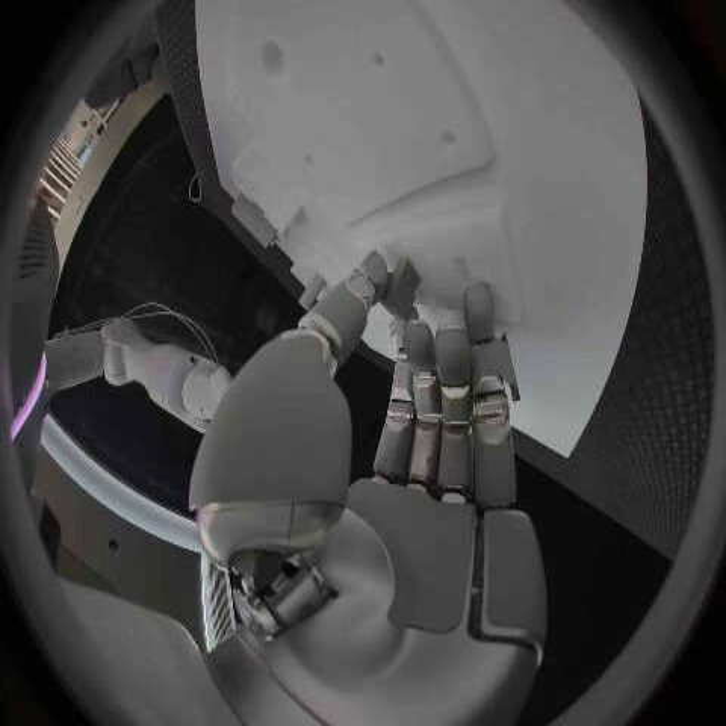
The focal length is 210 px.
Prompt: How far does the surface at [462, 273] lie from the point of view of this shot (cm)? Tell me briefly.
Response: Maybe 9.5 cm.

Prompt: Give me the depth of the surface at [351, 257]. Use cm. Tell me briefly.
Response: Depth: 17.9 cm.

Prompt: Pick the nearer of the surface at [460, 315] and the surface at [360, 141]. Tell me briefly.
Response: The surface at [360, 141], by the look of it.

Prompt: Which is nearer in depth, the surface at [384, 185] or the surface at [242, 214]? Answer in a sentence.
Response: I'd say the surface at [384, 185].

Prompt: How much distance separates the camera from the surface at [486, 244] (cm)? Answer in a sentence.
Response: Its depth is about 7.2 cm.

